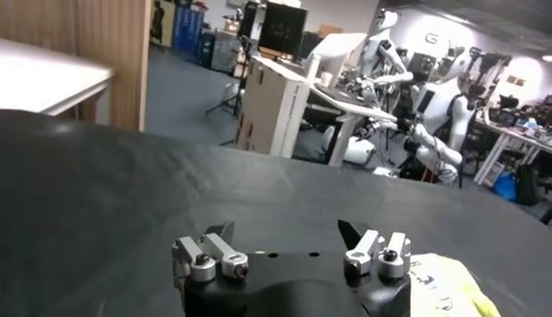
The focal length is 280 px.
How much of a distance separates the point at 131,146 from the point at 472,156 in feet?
14.439

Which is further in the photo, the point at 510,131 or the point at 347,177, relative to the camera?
the point at 510,131

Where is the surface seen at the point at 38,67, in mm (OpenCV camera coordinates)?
(-654, -252, 772)

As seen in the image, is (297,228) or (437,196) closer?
(297,228)

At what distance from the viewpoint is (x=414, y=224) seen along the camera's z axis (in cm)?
51.5

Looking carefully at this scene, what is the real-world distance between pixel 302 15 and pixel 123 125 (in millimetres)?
1509

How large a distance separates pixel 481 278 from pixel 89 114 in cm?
122.2

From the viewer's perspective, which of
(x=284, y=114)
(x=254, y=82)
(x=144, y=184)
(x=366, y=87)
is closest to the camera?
(x=144, y=184)

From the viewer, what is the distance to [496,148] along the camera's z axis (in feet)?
10.458

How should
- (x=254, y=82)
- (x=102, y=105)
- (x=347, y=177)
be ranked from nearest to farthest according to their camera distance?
(x=347, y=177) < (x=102, y=105) < (x=254, y=82)

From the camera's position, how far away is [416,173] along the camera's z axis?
2182 mm

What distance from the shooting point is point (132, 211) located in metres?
0.352

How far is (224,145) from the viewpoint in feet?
8.525

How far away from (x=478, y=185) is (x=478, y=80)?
160.7 centimetres

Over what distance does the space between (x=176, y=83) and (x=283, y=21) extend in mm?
2632

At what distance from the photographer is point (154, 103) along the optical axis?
3.142m

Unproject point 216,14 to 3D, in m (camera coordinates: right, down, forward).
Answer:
(-1.342, -3.242, 6.303)

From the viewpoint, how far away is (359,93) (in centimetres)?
263.3

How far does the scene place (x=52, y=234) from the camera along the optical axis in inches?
11.39

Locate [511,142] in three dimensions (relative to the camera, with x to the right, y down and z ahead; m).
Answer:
(2.815, -0.198, 3.346)

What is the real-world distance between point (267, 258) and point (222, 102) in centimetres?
377.1

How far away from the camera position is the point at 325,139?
321.6 centimetres
